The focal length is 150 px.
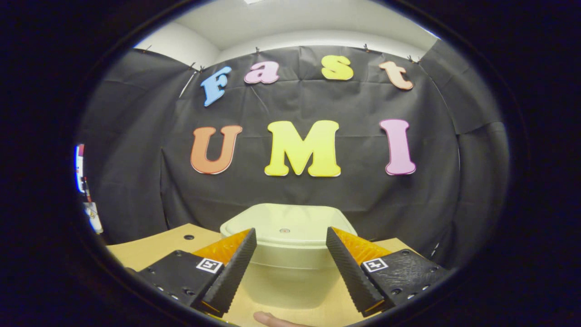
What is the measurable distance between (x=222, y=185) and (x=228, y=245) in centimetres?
65.0

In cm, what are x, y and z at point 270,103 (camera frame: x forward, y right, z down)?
(73.1, -11.8, -40.8)

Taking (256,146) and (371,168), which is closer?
(371,168)

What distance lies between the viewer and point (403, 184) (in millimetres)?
528

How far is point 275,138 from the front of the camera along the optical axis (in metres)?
0.705

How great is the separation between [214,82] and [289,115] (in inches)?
26.55

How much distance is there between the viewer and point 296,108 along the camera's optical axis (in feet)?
2.321

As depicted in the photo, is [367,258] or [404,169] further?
[404,169]

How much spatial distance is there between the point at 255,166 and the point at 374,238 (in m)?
0.734

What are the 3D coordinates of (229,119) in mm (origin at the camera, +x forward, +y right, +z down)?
(736, -358, -319)

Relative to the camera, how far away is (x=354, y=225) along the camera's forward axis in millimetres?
585

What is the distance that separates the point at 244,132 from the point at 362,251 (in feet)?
2.511

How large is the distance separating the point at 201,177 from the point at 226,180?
0.163m

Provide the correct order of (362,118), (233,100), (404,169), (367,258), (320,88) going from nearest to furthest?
1. (367,258)
2. (404,169)
3. (362,118)
4. (320,88)
5. (233,100)

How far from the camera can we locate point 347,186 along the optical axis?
2.020ft

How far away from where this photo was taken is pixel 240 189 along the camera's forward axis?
0.676 metres

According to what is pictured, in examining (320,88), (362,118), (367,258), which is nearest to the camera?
(367,258)

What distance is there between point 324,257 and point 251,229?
0.100m

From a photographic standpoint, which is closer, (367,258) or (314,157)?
(367,258)

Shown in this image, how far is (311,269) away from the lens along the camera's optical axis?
0.150m

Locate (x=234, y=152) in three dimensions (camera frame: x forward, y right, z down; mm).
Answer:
(706, -298, -89)

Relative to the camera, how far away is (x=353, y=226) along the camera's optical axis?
1.918 ft

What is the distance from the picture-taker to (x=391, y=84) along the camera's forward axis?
1.772ft
